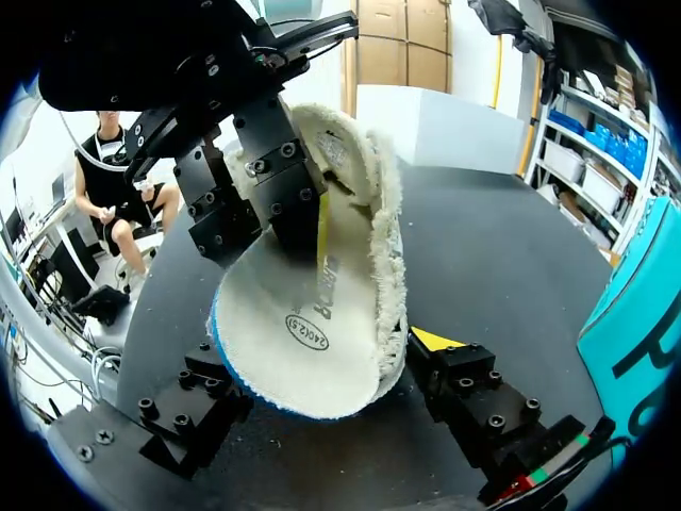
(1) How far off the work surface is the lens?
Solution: It's 12.9 centimetres up.
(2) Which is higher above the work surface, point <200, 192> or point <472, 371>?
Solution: Point <200, 192> is higher.
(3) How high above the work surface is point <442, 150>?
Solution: Its height is 3.5 centimetres.
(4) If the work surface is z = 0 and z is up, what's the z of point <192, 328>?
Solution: Its height is 0.0 centimetres.
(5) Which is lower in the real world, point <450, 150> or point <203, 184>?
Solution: Point <450, 150> is lower.
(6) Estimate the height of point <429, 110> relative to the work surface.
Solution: Its height is 10.6 centimetres.
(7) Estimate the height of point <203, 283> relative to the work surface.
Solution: Its height is 0.0 centimetres.
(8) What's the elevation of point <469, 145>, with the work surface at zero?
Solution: Its height is 5.3 centimetres.
